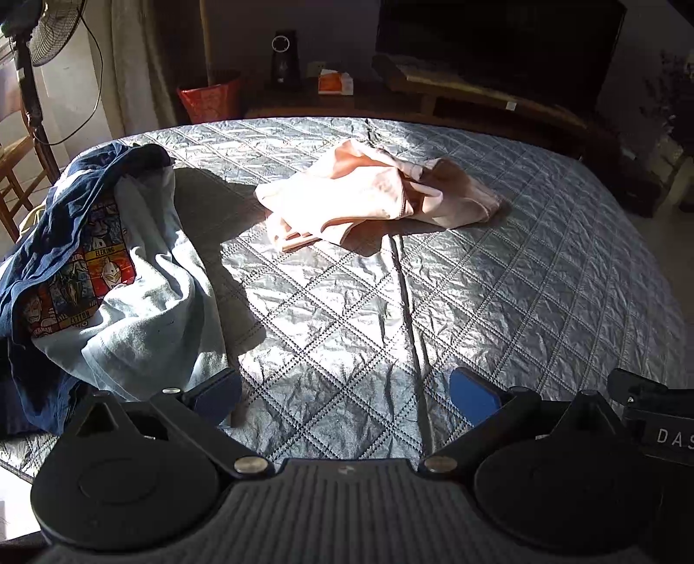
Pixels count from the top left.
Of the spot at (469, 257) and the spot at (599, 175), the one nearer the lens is the spot at (469, 257).
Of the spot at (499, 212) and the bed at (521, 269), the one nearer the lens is the bed at (521, 269).
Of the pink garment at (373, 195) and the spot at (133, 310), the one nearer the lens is the spot at (133, 310).
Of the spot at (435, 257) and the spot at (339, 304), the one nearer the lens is the spot at (339, 304).
